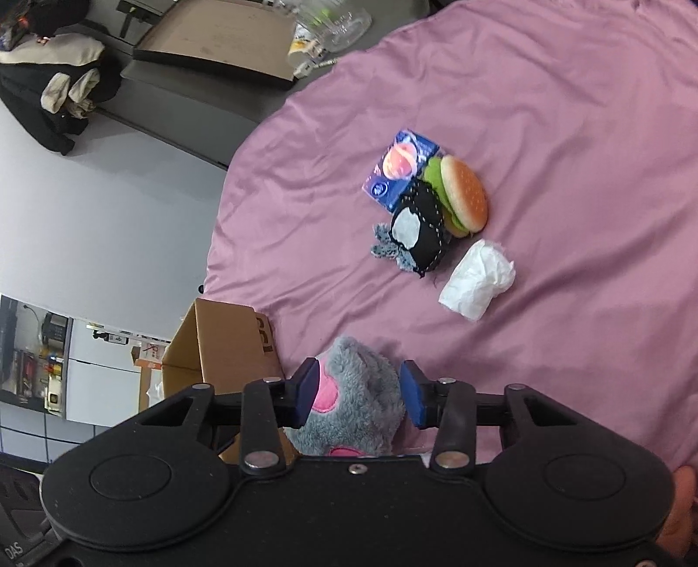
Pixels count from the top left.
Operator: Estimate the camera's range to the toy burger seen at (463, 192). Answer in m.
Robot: 0.201 meters
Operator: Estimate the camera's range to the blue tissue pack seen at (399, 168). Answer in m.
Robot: 0.269 meters
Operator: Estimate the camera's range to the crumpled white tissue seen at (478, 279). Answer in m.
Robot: 0.174 meters
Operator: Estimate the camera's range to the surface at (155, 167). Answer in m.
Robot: 1.294 meters
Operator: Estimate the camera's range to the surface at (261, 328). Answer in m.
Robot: 0.365 meters
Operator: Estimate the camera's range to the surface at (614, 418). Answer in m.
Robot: 0.131 meters
